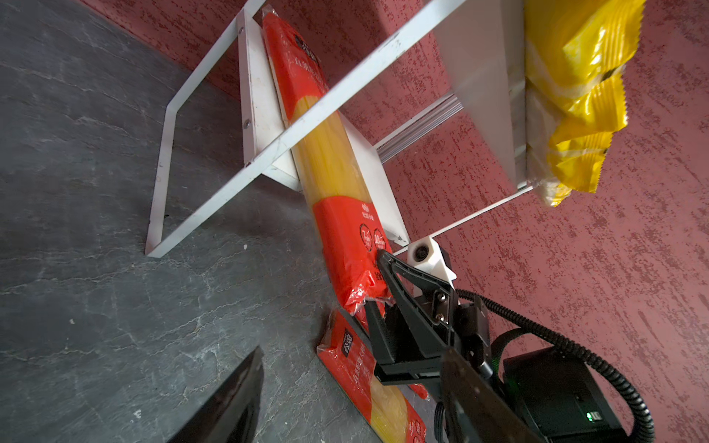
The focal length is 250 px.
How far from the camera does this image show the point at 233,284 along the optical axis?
29.9 centimetres

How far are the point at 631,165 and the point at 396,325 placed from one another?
0.65m

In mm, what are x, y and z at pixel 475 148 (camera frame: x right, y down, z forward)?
(340, -184, 688)

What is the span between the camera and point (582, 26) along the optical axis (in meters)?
0.10

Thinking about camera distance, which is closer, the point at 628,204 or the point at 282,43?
the point at 282,43

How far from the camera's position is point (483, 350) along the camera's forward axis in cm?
18.0

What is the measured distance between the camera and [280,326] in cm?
32.7

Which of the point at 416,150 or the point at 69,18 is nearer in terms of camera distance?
the point at 69,18

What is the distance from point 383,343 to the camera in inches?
7.98

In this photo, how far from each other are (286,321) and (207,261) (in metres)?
0.12

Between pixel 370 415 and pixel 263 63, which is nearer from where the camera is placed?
pixel 263 63

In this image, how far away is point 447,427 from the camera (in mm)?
96

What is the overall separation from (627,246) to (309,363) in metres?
0.66

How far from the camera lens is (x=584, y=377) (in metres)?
0.19

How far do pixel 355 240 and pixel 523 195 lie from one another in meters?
0.60

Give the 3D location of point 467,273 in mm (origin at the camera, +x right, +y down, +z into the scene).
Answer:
(303, 131, 653)

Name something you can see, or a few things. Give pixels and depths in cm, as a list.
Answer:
- red pasta pack (333, 173): 20.1 cm

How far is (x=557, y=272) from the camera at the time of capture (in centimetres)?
55.8
